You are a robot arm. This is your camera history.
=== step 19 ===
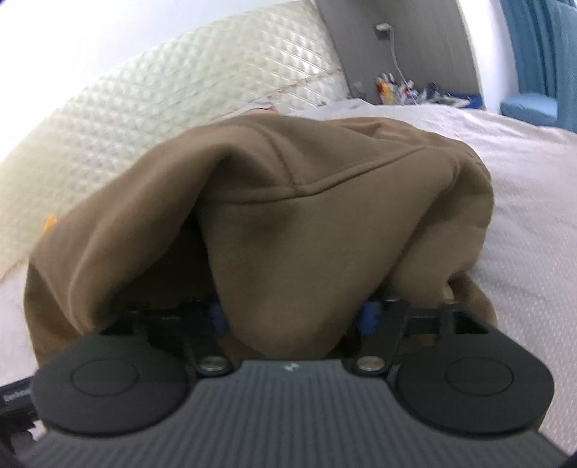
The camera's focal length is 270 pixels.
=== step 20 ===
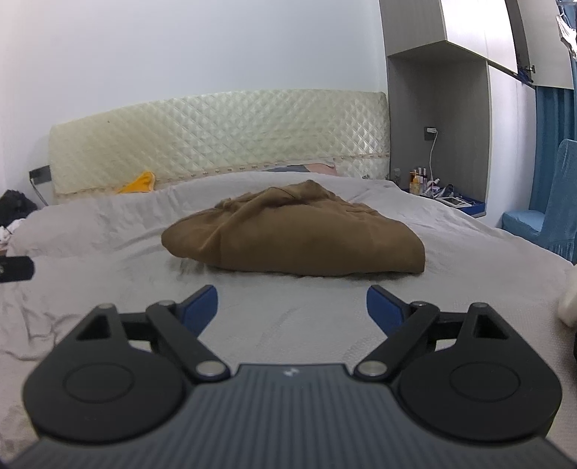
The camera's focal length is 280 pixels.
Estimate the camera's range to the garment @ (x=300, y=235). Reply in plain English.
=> 539 millimetres.
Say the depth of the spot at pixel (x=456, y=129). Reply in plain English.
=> Estimated at 1218 millimetres.
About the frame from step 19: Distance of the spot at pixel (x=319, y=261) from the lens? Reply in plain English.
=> Roughly 105 millimetres.
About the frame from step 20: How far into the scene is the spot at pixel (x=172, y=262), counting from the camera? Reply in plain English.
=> The camera is 664 millimetres from the spot at pixel (x=172, y=262).
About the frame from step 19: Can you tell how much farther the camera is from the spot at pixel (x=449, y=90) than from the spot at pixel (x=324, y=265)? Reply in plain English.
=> The spot at pixel (x=449, y=90) is farther by 829 millimetres.
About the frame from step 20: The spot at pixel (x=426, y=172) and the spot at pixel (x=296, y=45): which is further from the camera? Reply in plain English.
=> Farther: the spot at pixel (x=426, y=172)
